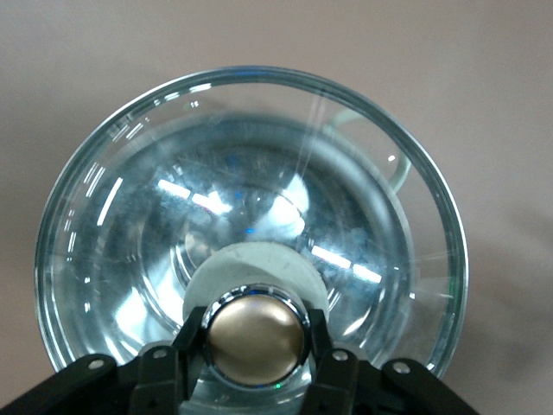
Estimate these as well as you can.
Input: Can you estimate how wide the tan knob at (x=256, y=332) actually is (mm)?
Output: approx. 42 mm
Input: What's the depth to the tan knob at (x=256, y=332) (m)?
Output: approx. 0.150 m
